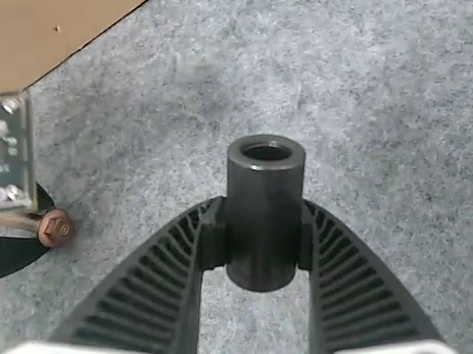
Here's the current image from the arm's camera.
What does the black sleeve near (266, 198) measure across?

20 millimetres

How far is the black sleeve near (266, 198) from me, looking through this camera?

About 113 millimetres from the camera.

